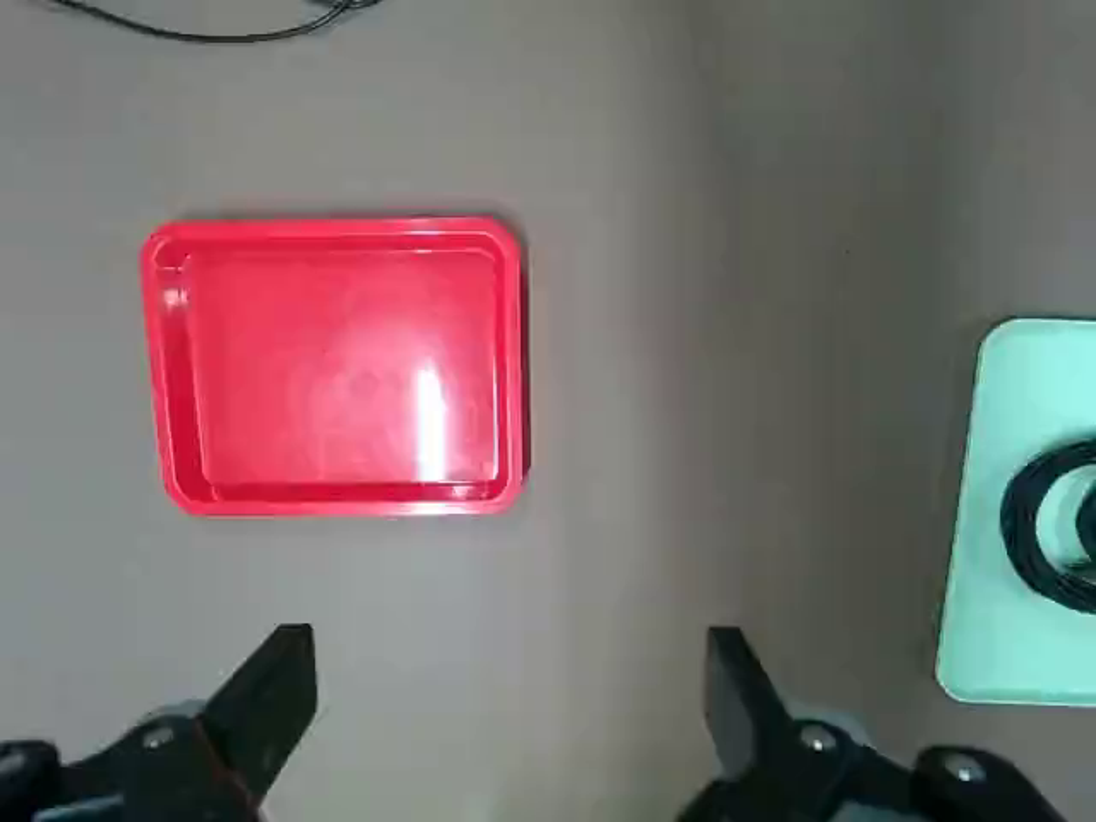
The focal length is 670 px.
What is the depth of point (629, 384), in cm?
62.2
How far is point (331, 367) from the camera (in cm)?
61.9
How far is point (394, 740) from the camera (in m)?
0.680
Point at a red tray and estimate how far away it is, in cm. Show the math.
Location: (334, 365)
Opposite edges: (149, 370), (526, 363)
Apparent span = sqrt((526 - 149)^2 + (370 - 363)^2) = 377 px
Real span: about 34.3 cm
Distance from the camera = focal length * real span / apparent span = 670 * 34.3 / 377 = 61.0 cm
